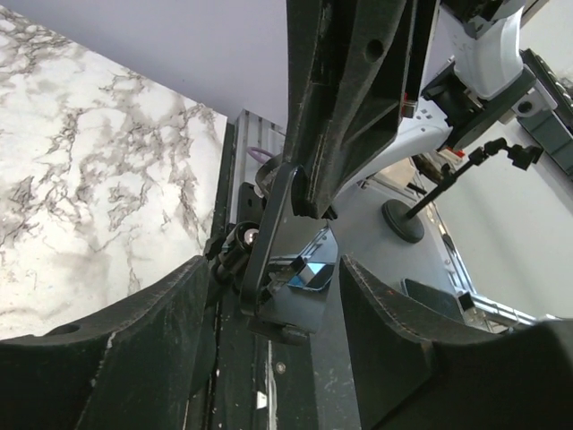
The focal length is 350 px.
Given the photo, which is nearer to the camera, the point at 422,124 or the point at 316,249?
the point at 316,249

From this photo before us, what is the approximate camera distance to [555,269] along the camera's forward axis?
1970mm

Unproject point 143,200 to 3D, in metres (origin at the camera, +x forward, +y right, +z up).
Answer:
(0.439, -0.183, 0.024)

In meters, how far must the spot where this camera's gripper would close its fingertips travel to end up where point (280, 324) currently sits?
0.046

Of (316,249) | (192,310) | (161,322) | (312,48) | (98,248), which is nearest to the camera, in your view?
(161,322)

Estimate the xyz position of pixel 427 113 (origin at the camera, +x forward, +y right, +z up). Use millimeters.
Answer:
(452, 179, 137)

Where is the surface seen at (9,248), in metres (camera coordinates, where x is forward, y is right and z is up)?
(0.320, -0.258, -0.027)

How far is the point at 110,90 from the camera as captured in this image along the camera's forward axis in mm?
527

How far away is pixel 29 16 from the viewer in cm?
53.5

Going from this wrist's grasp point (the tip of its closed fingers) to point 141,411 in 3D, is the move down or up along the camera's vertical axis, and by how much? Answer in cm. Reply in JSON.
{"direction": "down", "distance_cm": 2.5}

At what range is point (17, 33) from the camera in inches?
19.42

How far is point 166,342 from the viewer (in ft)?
0.311

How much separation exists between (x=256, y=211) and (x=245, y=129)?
0.216m

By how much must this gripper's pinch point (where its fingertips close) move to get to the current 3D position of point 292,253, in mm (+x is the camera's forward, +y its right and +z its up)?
(25, 8, 2)

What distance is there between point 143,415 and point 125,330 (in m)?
0.023

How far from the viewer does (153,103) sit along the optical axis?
0.566m

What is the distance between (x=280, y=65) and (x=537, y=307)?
6.970ft

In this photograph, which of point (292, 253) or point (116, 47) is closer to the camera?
point (292, 253)

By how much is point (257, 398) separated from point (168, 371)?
30.5 centimetres

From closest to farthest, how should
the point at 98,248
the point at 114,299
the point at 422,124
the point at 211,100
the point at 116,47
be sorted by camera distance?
the point at 114,299, the point at 98,248, the point at 422,124, the point at 116,47, the point at 211,100

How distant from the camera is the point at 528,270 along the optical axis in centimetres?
208.2

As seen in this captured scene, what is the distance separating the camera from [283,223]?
16.3 centimetres

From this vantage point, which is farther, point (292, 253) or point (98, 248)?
point (98, 248)

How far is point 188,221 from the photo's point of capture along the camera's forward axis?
0.457m

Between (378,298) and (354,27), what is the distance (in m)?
0.119

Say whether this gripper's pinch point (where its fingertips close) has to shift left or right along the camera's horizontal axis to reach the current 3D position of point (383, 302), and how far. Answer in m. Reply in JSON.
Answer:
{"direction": "right", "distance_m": 0.032}

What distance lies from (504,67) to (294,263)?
0.362m
